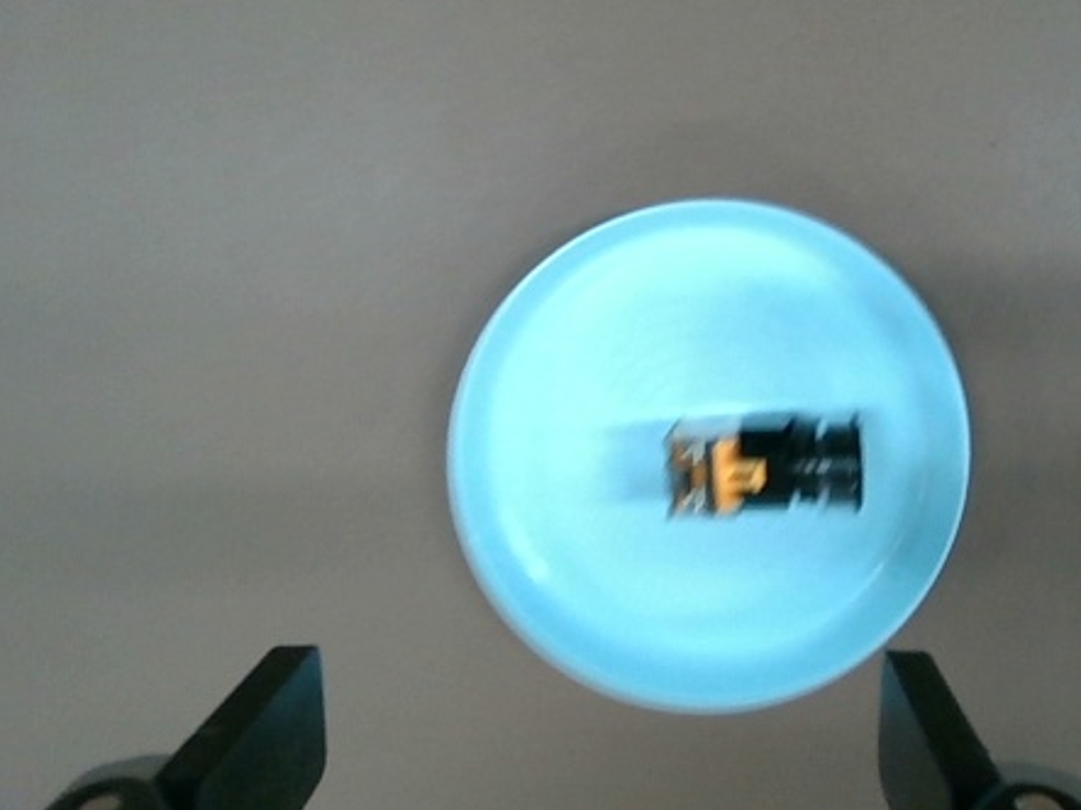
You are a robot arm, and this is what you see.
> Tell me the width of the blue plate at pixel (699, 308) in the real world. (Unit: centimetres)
18.7
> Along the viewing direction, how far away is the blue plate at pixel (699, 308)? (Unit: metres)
0.345
